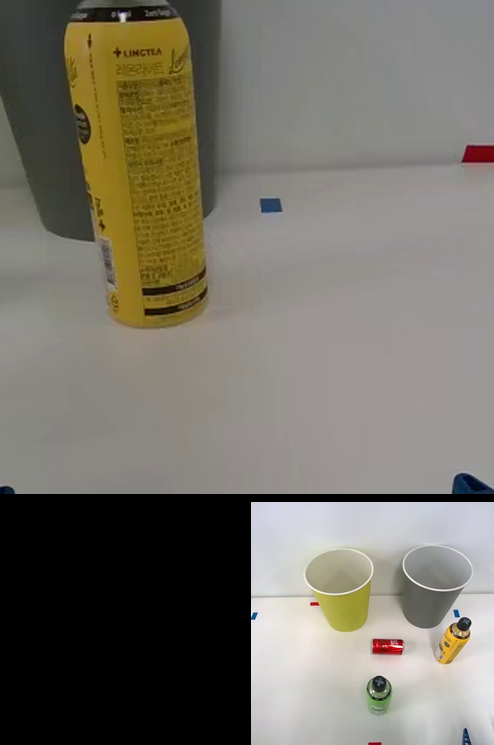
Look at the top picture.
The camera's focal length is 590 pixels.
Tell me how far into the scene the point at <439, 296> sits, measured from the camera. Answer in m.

Roughly 0.372 metres.

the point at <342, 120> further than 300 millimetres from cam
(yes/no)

Yes

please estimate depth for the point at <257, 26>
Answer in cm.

That's 58.4 centimetres.

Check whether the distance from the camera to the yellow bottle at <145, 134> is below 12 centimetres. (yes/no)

No

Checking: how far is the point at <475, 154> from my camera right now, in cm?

Roughly 64.9 centimetres from the viewpoint.

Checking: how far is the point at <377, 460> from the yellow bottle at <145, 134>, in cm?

I'd say 18.8 centimetres.

